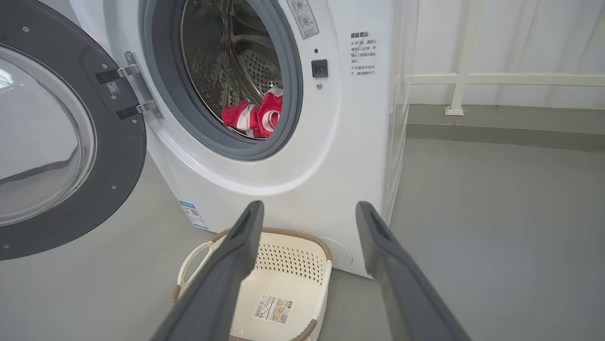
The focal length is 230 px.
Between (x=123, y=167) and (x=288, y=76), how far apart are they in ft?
1.326

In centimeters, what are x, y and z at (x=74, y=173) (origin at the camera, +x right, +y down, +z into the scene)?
(-42.3, 0.6, 41.8)

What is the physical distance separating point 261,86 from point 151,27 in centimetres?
33.9

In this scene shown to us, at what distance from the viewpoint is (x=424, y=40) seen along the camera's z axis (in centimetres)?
88.4

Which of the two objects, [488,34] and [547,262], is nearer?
[547,262]

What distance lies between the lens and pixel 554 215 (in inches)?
22.15

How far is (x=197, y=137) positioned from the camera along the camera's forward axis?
0.494 metres

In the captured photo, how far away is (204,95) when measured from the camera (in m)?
0.542

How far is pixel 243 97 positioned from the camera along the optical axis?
26.34 inches

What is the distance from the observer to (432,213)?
0.638 metres

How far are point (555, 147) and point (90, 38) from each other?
134.3 cm

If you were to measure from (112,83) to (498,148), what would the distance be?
1.162 meters

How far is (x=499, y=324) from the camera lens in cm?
39.9

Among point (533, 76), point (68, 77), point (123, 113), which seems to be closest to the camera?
point (68, 77)

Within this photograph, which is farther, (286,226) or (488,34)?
(488,34)

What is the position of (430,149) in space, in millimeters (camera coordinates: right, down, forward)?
(507, -79, 896)

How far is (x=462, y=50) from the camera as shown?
0.810 metres
